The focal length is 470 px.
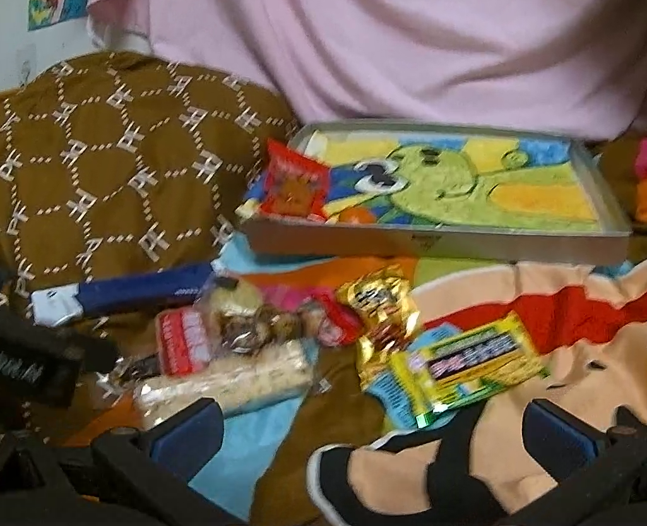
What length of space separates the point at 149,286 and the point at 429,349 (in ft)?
0.754

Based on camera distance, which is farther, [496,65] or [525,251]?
[496,65]

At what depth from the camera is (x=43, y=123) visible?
0.463 metres

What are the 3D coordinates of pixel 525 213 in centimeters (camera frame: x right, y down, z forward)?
(20.1, -5.2, 43.7)

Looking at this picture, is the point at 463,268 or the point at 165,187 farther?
the point at 165,187

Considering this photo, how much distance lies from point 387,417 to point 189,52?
0.579 meters

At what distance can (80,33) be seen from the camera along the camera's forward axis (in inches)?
28.67

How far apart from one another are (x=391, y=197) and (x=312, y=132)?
176mm

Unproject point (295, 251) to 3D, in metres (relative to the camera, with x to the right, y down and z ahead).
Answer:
(-0.025, -0.011, 0.427)

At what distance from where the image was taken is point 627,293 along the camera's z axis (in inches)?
13.72

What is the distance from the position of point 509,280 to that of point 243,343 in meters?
0.222

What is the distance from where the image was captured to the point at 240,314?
1.156 feet

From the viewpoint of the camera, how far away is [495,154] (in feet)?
1.779

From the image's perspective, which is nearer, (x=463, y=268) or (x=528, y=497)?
(x=528, y=497)

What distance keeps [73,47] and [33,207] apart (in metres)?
0.530

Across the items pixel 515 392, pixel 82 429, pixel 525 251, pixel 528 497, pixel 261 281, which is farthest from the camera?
pixel 261 281

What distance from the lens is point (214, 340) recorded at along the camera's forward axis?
31.0 cm

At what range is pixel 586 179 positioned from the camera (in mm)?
460

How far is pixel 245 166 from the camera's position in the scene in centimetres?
51.2

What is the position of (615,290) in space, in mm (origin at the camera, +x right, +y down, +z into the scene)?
(257, 22, 355)

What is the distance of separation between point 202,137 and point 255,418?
314mm

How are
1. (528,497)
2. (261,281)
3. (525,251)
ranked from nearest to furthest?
(528,497) < (525,251) < (261,281)

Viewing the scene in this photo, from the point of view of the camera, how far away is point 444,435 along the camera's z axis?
28.3 centimetres
